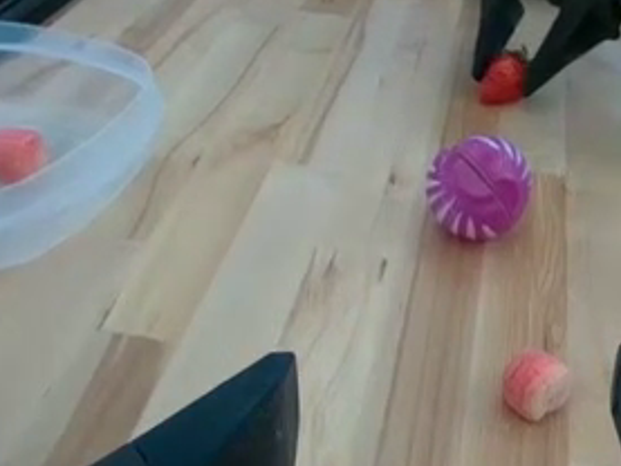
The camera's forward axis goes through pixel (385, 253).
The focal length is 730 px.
Query: Provide the 3D position vector of the tupperware in the camera's frame, axes x right, y down, z forward, in mm.
Result: (-209, -108, 453)
Query: Determine the 3D coordinates of the pink striped ball in the camera frame, defined as x right, y down, z forward, and express them in mm.
Result: (48, -39, 370)
